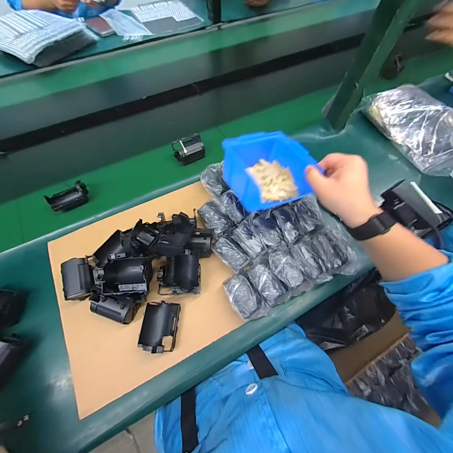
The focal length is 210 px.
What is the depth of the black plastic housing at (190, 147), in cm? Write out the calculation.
Edge pixels: (173, 155), (204, 145)
Physical span ≈ 7.6 cm
Span in the image = √((204 − 173)² + (155 − 145)²) = 33 px
Distance = focal length × physical span ÷ span in the image = 210 × 7.6 ÷ 33 = 48.4 cm
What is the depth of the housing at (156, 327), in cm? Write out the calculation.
Edge pixels: (163, 301), (154, 353)
Physical span ≈ 8.6 cm
Span in the image = √((163 − 154)² + (353 − 301)²) = 53 px
Distance = focal length × physical span ÷ span in the image = 210 × 8.6 ÷ 53 = 34.1 cm
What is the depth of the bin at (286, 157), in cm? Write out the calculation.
Edge pixels: (223, 163), (317, 163)
Physical span ≈ 16.1 cm
Span in the image = 317 − 223 = 94 px
Distance = focal length × physical span ÷ span in the image = 210 × 16.1 ÷ 94 = 36.0 cm
